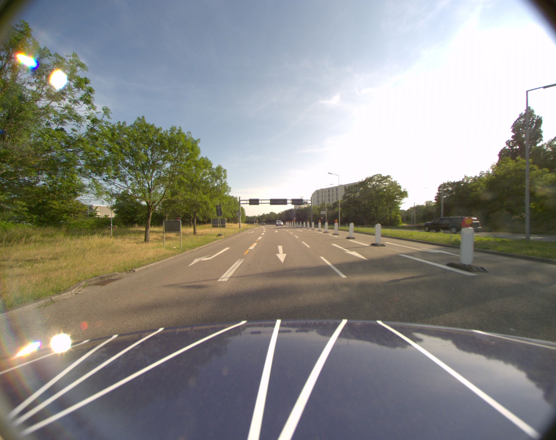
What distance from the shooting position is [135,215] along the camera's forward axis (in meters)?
37.5

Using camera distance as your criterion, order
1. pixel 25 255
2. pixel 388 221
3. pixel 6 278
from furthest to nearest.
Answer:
pixel 388 221 > pixel 25 255 > pixel 6 278

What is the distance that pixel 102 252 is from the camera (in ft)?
35.0

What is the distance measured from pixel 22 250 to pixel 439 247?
70.9 feet

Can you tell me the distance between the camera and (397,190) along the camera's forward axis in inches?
1717

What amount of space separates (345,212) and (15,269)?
58.1 metres

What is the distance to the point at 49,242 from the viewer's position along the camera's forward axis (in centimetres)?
1417

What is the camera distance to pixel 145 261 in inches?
323

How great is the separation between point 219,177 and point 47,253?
17.7 m

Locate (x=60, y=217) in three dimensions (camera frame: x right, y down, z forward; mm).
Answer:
(-30104, -653, 26936)

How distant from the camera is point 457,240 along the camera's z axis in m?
11.3

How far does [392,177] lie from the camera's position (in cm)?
4647

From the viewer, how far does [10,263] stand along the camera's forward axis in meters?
8.49

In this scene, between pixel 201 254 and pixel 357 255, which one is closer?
pixel 357 255

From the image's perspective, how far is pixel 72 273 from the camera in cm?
639

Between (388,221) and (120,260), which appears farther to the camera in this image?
(388,221)

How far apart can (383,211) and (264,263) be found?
161ft

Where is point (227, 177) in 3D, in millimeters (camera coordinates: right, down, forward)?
(-6655, -5724, 25320)

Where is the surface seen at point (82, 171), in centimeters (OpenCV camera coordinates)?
(-1096, -281, 1087)

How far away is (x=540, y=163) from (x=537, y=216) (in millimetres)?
19239

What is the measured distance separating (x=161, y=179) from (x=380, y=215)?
43.0 m

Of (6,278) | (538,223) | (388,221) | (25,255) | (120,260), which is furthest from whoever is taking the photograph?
(388,221)

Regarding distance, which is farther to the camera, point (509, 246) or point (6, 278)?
point (509, 246)
